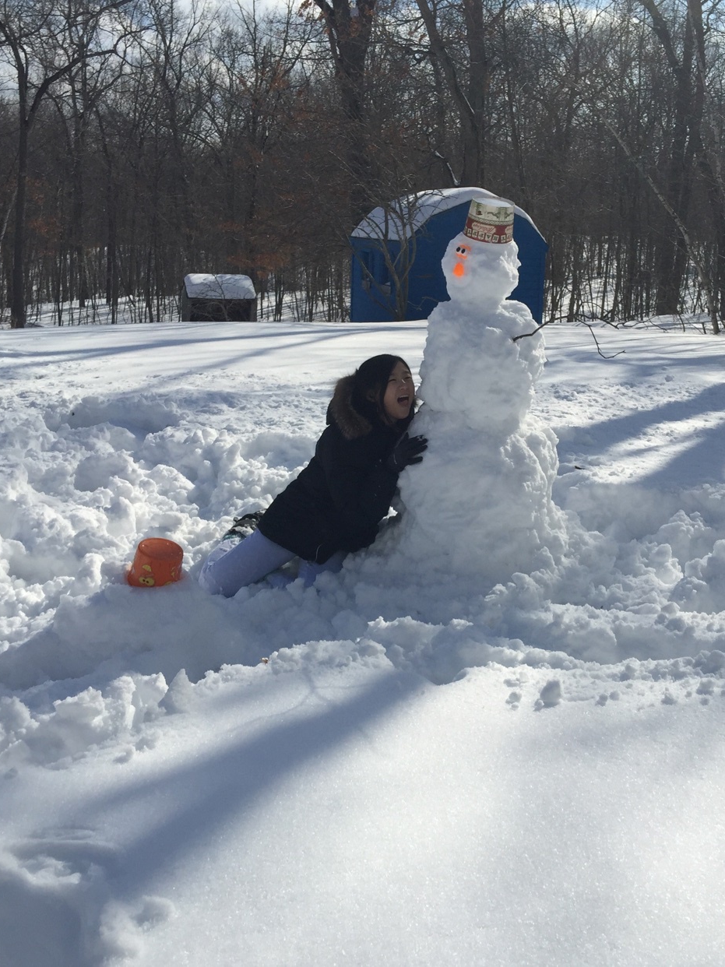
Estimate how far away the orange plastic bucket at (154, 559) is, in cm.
324.8
